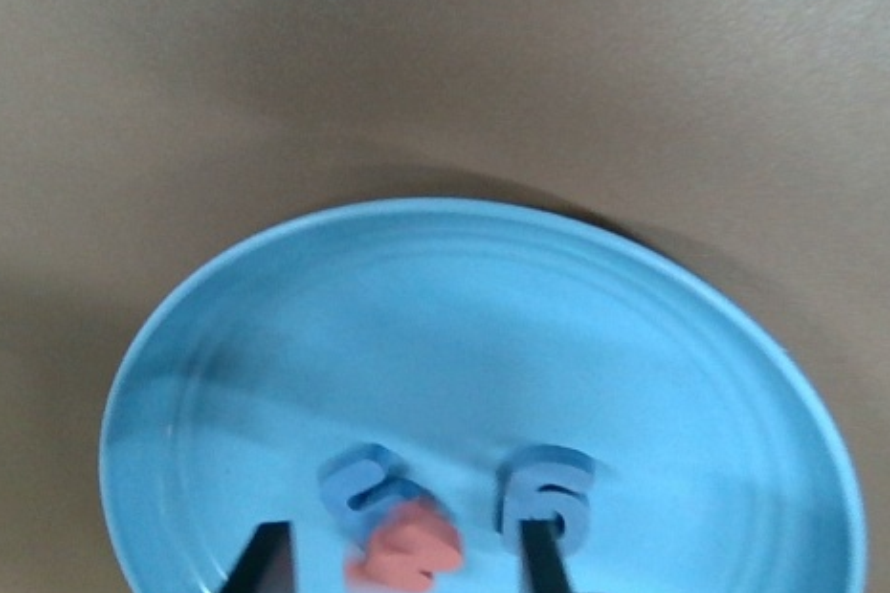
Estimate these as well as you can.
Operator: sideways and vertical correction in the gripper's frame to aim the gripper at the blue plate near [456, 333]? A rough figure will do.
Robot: Right by 1 centimetre; up by 4 centimetres.
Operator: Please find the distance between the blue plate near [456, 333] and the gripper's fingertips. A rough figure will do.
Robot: 5 centimetres.
